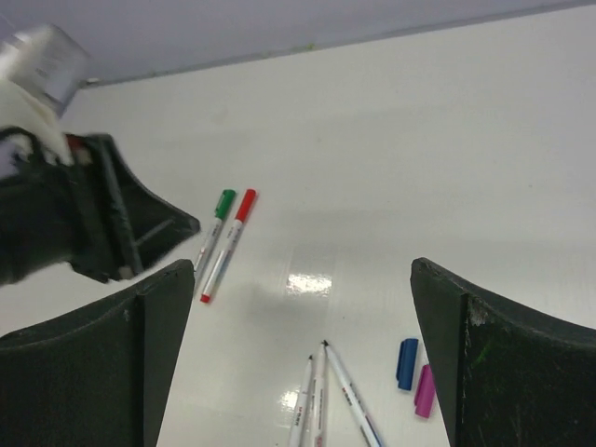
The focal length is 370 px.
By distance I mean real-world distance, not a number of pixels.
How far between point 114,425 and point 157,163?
0.495 m

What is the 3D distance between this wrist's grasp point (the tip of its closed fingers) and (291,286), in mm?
229

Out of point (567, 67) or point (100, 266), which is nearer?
point (100, 266)

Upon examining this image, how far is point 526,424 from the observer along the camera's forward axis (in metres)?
0.074

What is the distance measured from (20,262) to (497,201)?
37.6 centimetres

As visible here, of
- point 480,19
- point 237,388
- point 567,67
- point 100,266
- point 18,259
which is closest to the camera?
point 18,259

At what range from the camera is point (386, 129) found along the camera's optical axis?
0.428 m

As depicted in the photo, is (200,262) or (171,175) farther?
(171,175)

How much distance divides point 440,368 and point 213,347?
0.973 feet

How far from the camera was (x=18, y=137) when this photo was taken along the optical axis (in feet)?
0.673

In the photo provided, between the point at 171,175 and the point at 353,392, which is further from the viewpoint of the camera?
the point at 171,175

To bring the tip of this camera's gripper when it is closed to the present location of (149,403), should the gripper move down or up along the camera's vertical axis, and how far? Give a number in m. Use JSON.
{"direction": "down", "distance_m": 0.036}

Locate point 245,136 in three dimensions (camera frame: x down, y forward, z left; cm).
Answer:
(-12.6, 50.0, 8.0)

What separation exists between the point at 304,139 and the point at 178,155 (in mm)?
192

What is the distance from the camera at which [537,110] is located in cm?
37.7

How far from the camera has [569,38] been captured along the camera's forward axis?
15.92 inches

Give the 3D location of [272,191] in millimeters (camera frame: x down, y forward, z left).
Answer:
(-44, 440, 38)

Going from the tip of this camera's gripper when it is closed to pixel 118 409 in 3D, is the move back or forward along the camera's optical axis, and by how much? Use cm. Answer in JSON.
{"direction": "back", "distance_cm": 6.0}

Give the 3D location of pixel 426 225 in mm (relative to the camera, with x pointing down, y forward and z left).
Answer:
(-3, 359, -120)

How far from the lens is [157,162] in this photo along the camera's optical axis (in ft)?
1.748

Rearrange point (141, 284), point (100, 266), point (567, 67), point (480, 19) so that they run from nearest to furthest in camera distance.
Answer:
1. point (141, 284)
2. point (100, 266)
3. point (567, 67)
4. point (480, 19)

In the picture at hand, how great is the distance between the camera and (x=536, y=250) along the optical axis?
316 mm

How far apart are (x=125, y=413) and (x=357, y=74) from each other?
48.3cm

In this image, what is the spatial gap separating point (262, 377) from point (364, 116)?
31.8cm

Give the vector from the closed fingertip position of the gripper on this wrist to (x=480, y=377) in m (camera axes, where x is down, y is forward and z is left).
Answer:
(0.022, -0.059, -0.046)

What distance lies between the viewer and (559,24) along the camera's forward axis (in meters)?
0.418

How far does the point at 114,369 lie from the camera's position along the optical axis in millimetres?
88
